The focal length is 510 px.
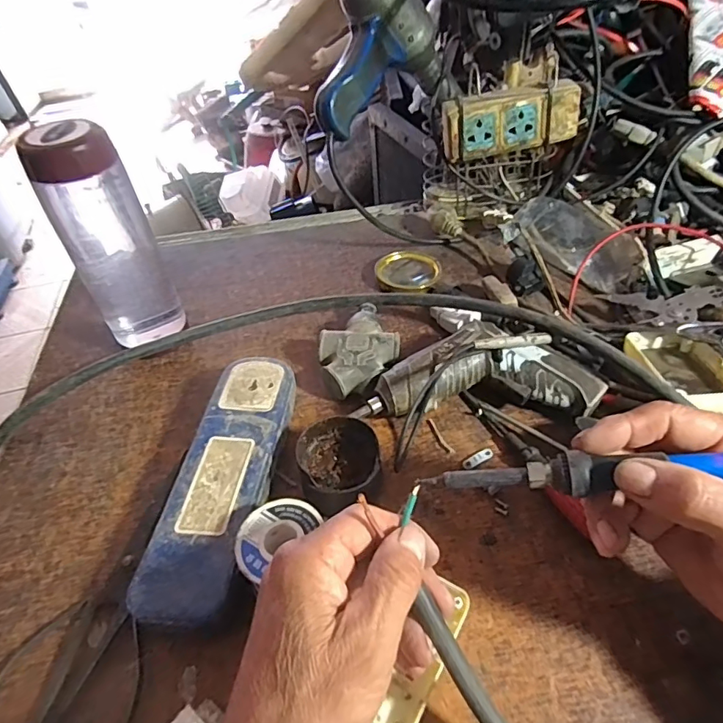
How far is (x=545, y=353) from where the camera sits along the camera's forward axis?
0.40 metres

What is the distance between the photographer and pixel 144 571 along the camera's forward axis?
30.3 centimetres

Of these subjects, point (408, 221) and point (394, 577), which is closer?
point (394, 577)

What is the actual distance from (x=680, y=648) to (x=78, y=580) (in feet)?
1.22

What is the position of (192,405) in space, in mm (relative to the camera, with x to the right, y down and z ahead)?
(-143, 37, 436)

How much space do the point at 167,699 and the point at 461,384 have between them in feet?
0.91

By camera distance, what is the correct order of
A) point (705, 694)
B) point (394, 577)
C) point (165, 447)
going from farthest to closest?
point (165, 447)
point (705, 694)
point (394, 577)

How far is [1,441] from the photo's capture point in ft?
1.36

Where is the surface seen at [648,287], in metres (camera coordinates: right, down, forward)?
(0.273, -0.071, 0.477)

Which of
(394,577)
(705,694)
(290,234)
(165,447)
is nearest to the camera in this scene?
(394,577)

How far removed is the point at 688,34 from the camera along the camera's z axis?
0.54 meters

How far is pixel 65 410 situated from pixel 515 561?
37.6cm

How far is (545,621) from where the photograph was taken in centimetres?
30.1

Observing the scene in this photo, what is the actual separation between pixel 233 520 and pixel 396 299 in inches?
9.55

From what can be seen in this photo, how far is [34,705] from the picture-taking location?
0.942 ft

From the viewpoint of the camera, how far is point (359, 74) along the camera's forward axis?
0.45 metres

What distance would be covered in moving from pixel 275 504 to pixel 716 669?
267mm

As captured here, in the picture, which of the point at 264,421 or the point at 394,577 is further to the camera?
the point at 264,421

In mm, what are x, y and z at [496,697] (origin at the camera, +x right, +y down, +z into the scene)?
(74, 185, 277)

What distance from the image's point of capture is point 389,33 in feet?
1.50

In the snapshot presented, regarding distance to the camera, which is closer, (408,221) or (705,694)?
(705,694)

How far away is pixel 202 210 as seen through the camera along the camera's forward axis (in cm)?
149.3

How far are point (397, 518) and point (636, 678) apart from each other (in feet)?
0.54
